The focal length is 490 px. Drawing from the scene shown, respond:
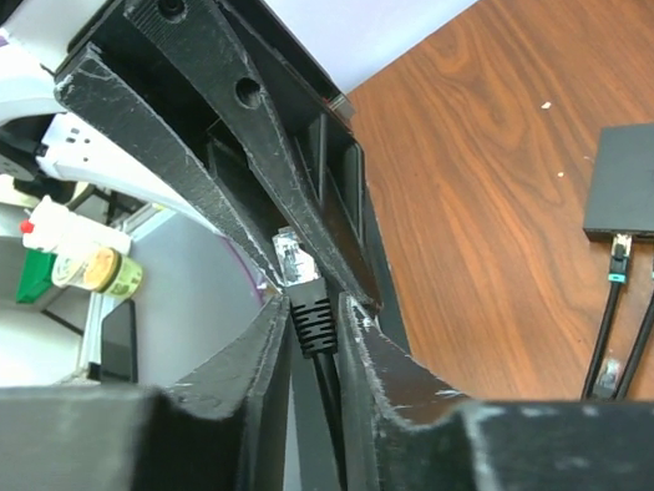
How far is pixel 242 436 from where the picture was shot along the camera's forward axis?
0.153 feet

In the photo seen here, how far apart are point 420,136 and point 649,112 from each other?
0.238 metres

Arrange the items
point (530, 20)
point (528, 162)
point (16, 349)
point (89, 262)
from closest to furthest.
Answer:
point (528, 162)
point (530, 20)
point (89, 262)
point (16, 349)

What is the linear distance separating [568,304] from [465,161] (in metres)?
0.198

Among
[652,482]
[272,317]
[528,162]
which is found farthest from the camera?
[528,162]

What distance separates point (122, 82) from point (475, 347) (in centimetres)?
37.9

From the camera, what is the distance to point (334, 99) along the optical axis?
0.203 metres

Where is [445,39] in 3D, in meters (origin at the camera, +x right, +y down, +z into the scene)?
(0.156, -0.272, 0.642)

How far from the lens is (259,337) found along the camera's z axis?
0.336 ft

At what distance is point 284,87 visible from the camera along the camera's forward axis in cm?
17.7

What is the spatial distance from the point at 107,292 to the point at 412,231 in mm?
536

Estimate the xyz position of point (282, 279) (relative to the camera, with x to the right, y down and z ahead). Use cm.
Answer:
(-1.4, 1.1, 15.8)

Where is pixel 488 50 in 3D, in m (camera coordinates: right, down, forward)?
(0.194, -0.234, 0.584)

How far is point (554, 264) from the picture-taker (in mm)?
429

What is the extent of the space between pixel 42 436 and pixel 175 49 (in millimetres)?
140

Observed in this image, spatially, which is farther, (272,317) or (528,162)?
(528,162)

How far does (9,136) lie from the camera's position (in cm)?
43.2

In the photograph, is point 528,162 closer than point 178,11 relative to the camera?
No

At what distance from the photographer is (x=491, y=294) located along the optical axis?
0.454m

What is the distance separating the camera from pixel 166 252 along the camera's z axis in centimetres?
84.0

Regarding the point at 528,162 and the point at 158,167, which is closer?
the point at 158,167

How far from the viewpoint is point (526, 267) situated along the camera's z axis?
0.444 meters

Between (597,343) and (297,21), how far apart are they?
1.752 ft
